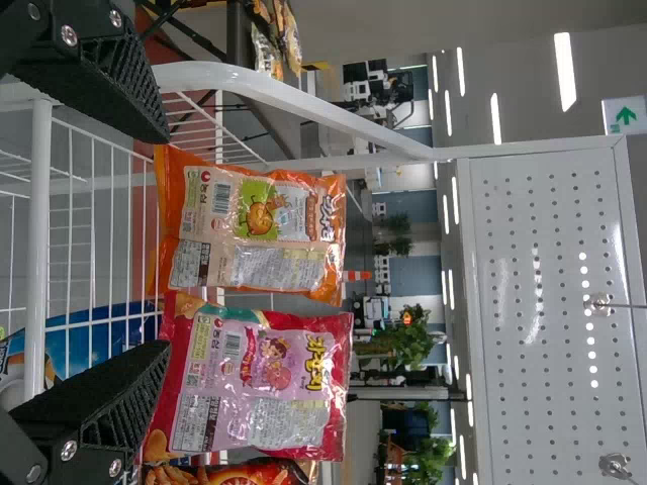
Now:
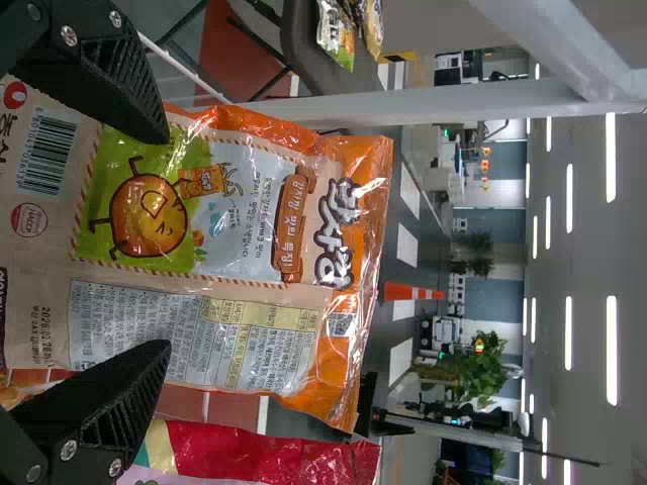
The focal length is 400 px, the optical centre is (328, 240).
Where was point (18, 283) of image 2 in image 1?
[215, 248]
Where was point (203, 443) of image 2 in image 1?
[278, 317]
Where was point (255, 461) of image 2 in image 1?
[301, 322]
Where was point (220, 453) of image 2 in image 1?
[286, 320]
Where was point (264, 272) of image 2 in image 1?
[303, 236]
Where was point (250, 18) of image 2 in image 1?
[176, 37]
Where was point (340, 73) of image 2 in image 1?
hidden
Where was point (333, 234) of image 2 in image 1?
[326, 219]
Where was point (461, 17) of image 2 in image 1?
[364, 35]
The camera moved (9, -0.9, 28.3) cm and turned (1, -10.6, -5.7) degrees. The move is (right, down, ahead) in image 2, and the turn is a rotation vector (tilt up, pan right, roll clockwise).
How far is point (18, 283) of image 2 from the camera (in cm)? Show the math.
Match in image 1: (215, 248)
Lens distortion: small
With the camera's turn undone = (215, 248) rotated by (-1, 10.6, 5.7) degrees = (291, 247)
Parallax in x = 291 - 18 = 273 px
Pixels from centre = 291 - 328 = -37 px
Depth = (focal length * move right - pixels from centre * move ahead) / parallax = (400 * 9 - (-37) * 28.3) / 273 = (3600 - (-1047.1)) / 273 = 4647.1 / 273 = 17.0 cm
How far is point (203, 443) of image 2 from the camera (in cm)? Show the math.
Match in image 1: (278, 317)
Lens distortion: small
With the camera's turn undone = (278, 317) rotated by (-1, 10.6, 5.7) degrees = (344, 322)
Parallax in x = 344 - 203 = 141 px
Pixels from centre = 344 - 328 = 16 px
Depth = (focal length * move right - pixels from centre * move ahead) / parallax = (400 * 9 - 16 * 28.3) / 141 = (3600 - 452.8) / 141 = 3147.2 / 141 = 22.3 cm
